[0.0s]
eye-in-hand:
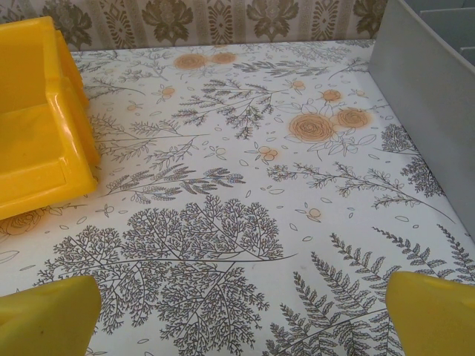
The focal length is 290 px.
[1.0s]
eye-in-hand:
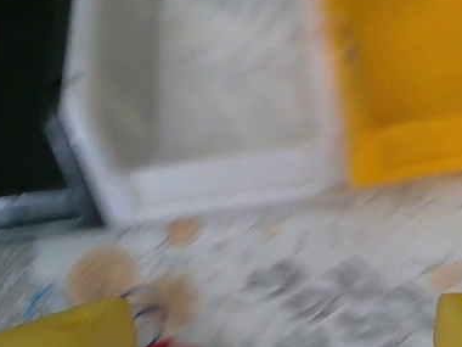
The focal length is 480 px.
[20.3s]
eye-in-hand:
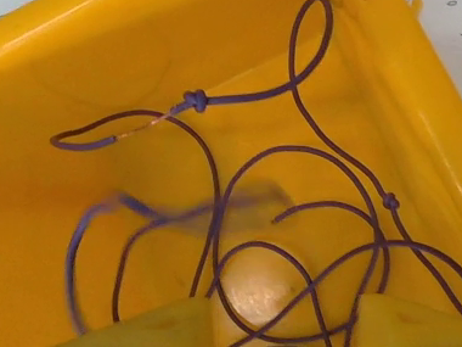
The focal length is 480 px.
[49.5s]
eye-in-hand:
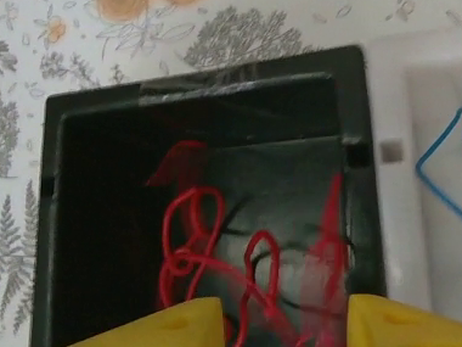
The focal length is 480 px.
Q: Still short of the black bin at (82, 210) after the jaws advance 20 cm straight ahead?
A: no
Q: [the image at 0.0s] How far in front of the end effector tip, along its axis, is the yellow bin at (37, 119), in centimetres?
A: Approx. 21.0 cm.
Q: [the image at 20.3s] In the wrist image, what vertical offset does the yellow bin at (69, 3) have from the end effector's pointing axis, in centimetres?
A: Approximately 5.4 cm up.
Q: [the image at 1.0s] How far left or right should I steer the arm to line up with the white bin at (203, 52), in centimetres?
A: It's 4.8 cm to the left.
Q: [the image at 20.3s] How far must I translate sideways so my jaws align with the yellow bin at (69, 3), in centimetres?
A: Probably 4.9 cm to the left.
